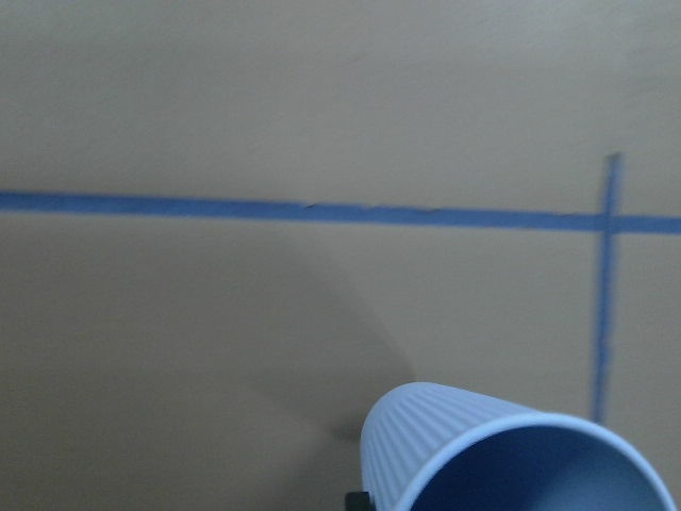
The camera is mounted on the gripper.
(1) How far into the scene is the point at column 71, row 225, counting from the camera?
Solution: 247 mm
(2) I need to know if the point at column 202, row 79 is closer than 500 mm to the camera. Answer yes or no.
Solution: yes
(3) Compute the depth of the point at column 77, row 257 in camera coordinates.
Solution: 247 mm
